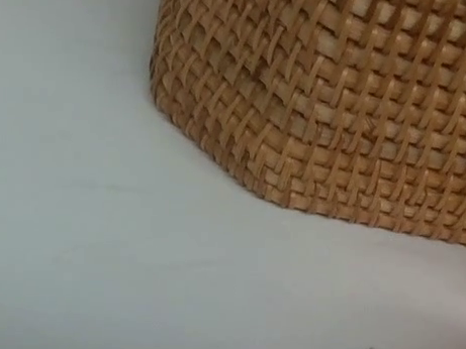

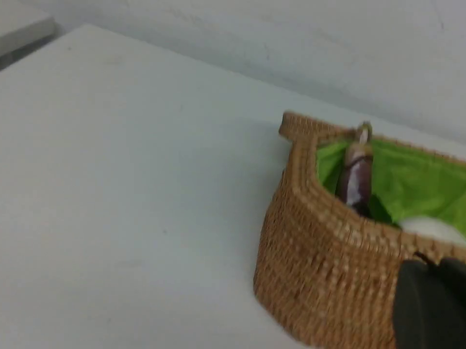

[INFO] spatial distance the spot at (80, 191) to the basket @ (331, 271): 28.0 cm
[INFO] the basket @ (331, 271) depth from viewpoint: 29.0 cm
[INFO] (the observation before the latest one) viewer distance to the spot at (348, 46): 26.1 cm
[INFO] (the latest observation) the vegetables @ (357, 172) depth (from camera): 39.2 cm
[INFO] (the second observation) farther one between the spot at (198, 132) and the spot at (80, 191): The spot at (198, 132)
